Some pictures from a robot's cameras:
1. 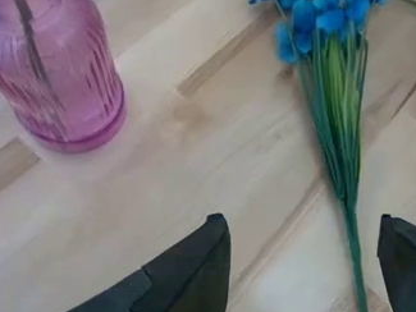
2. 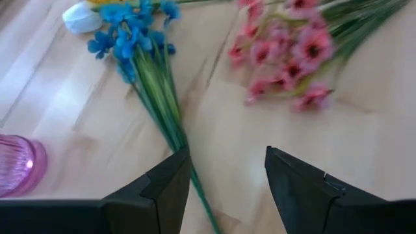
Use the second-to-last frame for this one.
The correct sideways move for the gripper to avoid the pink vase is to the right.
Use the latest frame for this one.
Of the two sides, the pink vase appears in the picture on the left.
